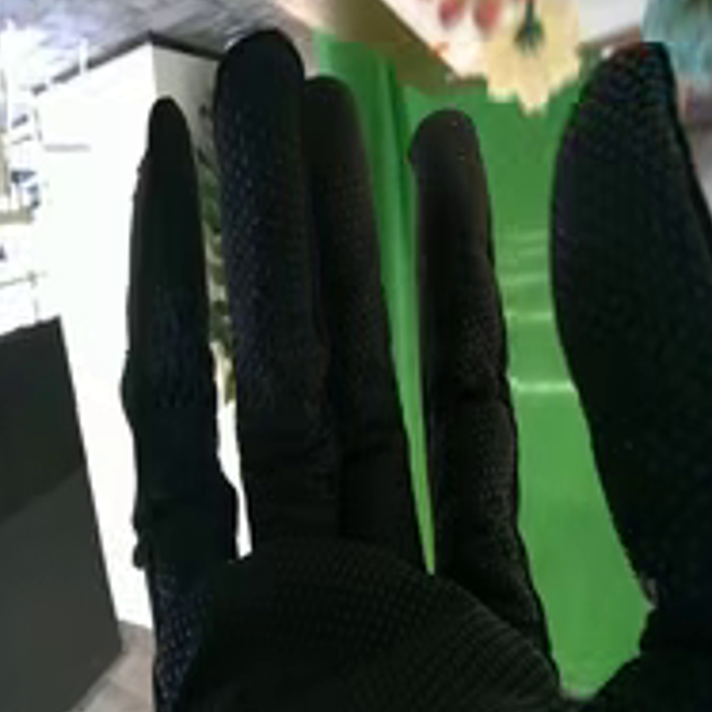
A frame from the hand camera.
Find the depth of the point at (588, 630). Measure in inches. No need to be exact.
The depth of the point at (588, 630) is 49 in.
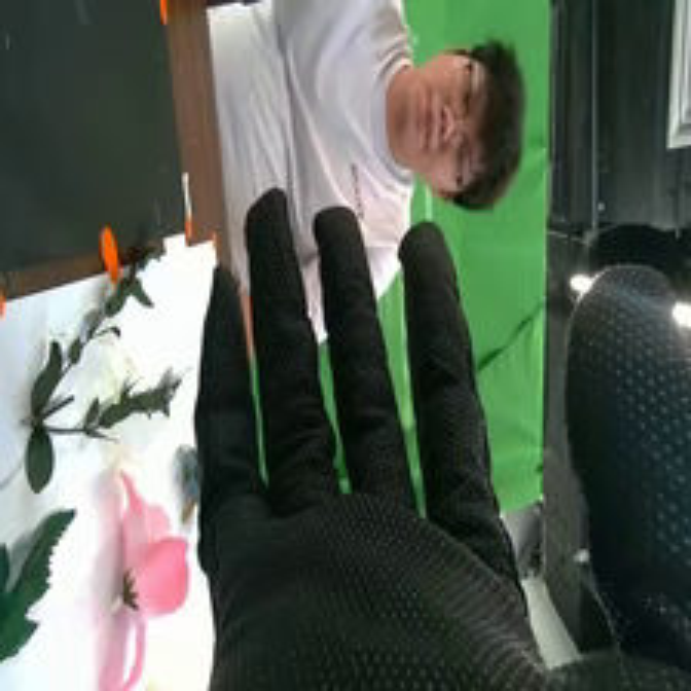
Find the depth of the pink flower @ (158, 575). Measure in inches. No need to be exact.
The depth of the pink flower @ (158, 575) is 8 in.
